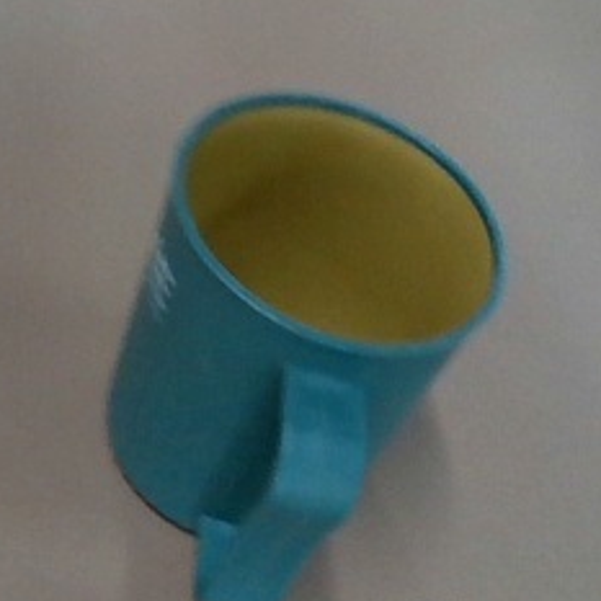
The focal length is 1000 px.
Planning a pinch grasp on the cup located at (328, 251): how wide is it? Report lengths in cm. I'd put it at 6.8 cm.
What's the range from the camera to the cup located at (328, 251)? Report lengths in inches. Somewhere near 11.1 in.
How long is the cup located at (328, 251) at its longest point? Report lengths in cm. Roughly 11.8 cm at its longest.
